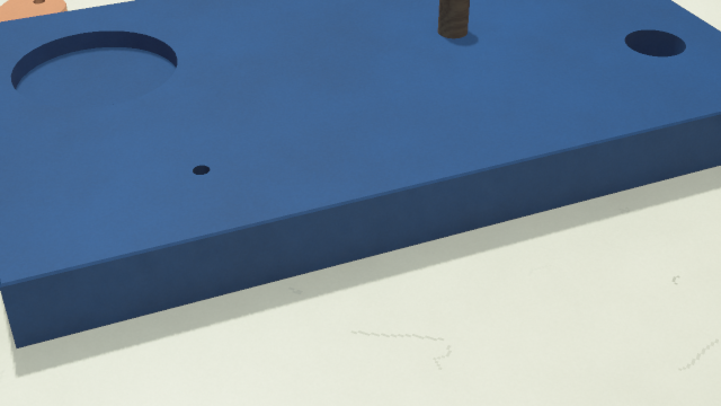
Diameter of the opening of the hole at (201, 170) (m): 0.004
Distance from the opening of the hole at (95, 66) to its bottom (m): 0.005
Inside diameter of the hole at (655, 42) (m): 0.017
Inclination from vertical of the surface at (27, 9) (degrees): 89
